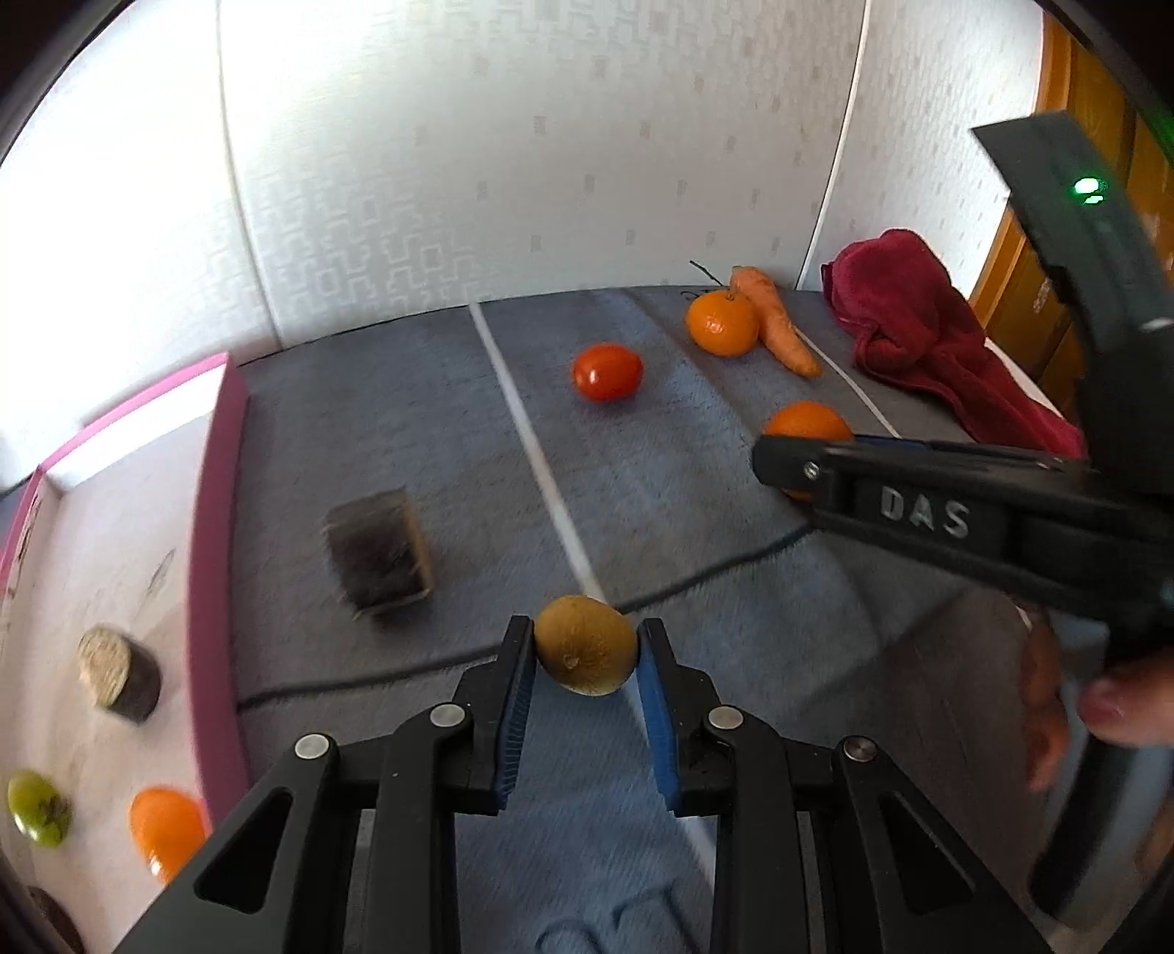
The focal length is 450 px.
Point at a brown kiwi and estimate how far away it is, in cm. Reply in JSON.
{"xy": [585, 654], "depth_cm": 10.5}
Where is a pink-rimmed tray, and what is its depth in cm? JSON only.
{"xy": [217, 514], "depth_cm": 13.2}
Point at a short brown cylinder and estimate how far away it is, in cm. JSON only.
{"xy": [378, 547], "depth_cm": 11.3}
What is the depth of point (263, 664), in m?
0.11
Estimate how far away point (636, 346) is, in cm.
23.0
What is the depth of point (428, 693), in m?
0.12
